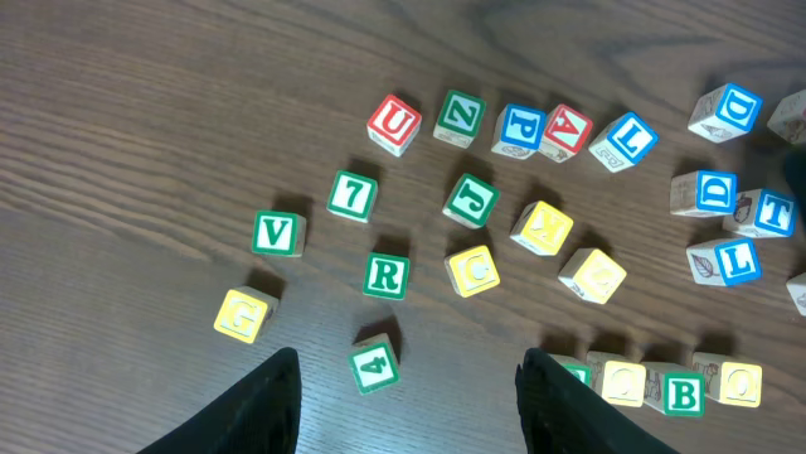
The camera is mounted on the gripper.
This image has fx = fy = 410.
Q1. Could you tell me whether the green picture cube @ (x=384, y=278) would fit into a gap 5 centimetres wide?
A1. Yes

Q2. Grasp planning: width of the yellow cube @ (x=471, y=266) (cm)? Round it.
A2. 3

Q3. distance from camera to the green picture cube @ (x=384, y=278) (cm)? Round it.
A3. 29

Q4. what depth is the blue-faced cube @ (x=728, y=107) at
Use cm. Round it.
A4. 31

